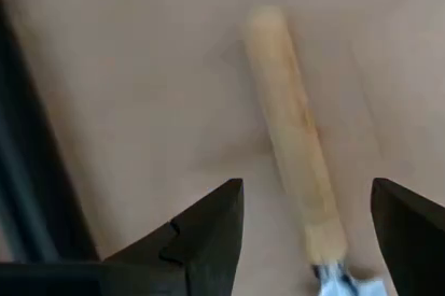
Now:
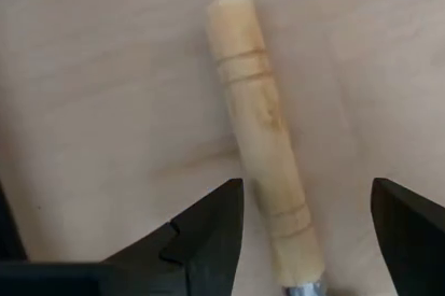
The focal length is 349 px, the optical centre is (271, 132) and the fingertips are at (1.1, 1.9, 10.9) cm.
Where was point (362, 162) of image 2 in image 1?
[382, 158]
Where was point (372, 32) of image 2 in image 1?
[392, 41]
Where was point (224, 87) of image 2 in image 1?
[262, 90]
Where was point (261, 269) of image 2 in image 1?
[293, 249]
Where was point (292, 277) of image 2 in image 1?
[320, 255]
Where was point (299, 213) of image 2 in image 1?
[326, 201]
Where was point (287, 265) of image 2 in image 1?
[315, 245]
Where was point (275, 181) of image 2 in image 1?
[304, 175]
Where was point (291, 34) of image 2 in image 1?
[320, 42]
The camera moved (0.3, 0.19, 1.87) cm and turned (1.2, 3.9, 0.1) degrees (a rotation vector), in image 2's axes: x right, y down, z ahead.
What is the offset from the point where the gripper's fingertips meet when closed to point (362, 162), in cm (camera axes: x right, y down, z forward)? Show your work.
In image 1: (382, 158)
Lens distortion: small
With the camera's turn undone = (382, 158) rotated by (-1.2, -3.9, -0.1) degrees = (357, 165)
Disparity in x = 357 - 362 = -5 px, too small to triangulate
Depth by eye: about 12.6 cm
Right of the camera = (x - centre x) * depth / focal length = (362 - 271) * 12.6 / 349 = 3.3 cm
Down from the camera = (y - centre y) * depth / focal length = (162 - 132) * 12.6 / 349 = 1.1 cm
From the fingertips = (right, down, depth) - fingertips = (3.3, 1.1, 12.6) - (1.1, 1.9, 10.9) = (2.2, -0.8, 1.7) cm
Between the fingers? no
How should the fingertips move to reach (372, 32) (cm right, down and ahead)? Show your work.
In image 1: (392, 41)
Lens distortion: small
With the camera's turn undone = (392, 41) rotated by (-1.2, -3.9, -0.1) degrees = (365, 50)
Disparity in y = 50 - 32 = 18 px
Pixels from centre = 50 - 132 = -82 px
Depth = (focal length * move down - pixels from centre * move ahead) / disparity = (349 * 0.19 - (-82) * 1.87) / 18 = (66.31 - (-153.34)) / 18 = 219.65 / 18 = 12.2 cm
Right of the camera = (x - centre x) * depth / focal length = (372 - 271) * 12.2 / 349 = 3.5 cm
Down from the camera = (y - centre y) * depth / focal length = (32 - 132) * 12.2 / 349 = -3.5 cm
From the fingertips = (right, down, depth) - fingertips = (3.5, -3.5, 12.2) - (1.1, 1.9, 10.9) = (2.4, -5.4, 1.3) cm
Between the fingers? no
